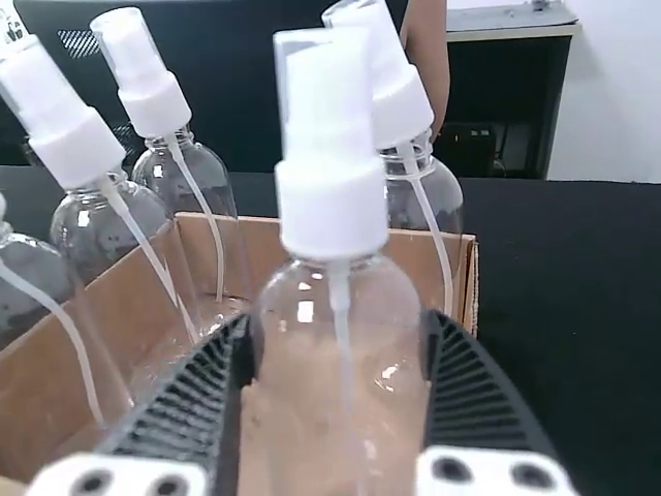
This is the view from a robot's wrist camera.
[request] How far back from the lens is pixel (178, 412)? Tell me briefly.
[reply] Close to 9.2 cm.
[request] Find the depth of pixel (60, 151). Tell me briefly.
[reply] Approximately 13.7 cm.
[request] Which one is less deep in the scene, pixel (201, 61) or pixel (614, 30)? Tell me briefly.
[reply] Pixel (201, 61) is in front.
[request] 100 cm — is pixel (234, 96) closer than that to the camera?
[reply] yes
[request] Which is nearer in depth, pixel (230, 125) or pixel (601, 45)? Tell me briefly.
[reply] Pixel (230, 125).
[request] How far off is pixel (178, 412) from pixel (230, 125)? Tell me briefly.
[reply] Roughly 56.6 cm.
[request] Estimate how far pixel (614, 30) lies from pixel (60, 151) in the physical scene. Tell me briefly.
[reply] Straight line: 175.9 cm.
